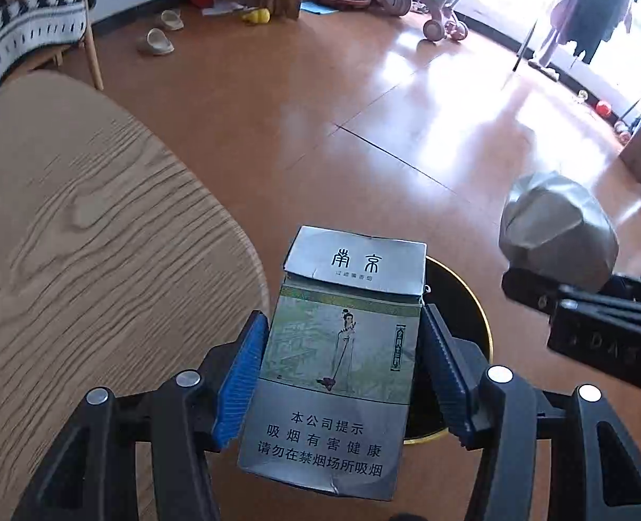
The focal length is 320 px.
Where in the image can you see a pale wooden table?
(49, 251)

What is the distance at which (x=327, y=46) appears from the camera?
4.129 ft

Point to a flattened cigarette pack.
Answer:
[338,350]

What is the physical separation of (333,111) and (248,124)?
0.928 feet

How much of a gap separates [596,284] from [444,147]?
0.95m

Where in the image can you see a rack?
(597, 8)

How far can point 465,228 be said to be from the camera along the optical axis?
2.588ft

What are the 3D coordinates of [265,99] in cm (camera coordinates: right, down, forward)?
(-18.6, -51.9, 95.3)

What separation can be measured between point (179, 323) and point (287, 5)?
6.034ft

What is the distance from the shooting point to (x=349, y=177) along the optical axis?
32.20 inches

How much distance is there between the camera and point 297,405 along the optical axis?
103mm

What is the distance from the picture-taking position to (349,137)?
2.980 feet

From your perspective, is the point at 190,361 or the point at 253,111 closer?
the point at 190,361

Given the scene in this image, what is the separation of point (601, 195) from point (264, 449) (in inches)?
66.13

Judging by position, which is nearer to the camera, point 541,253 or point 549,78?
point 541,253

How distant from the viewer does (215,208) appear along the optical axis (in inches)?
6.90

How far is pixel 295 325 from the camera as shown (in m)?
0.12

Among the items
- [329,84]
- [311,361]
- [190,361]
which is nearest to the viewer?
[311,361]

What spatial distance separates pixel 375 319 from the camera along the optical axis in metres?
0.12

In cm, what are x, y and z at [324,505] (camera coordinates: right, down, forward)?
(0.0, 41.6, 43.1)
